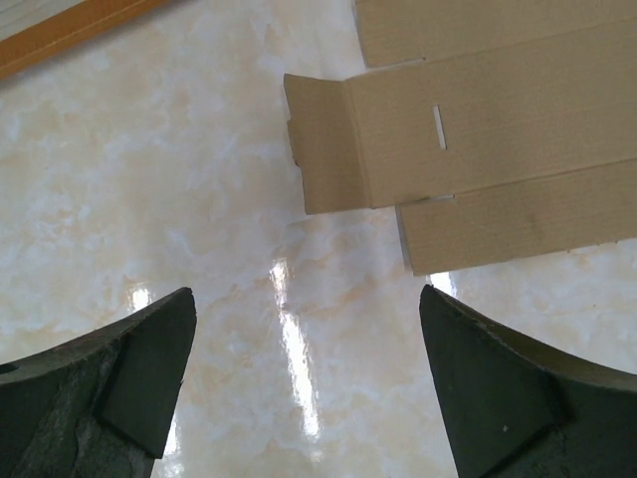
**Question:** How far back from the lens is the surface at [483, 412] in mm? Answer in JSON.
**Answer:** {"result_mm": 95}

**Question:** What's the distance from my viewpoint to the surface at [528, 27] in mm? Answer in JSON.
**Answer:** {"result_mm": 248}

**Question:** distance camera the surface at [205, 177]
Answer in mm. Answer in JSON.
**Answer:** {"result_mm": 271}

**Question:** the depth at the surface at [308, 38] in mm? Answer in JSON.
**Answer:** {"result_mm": 263}

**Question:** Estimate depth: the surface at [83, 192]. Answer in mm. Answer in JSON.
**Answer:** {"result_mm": 279}

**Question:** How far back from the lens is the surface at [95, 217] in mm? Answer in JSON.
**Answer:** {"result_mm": 278}

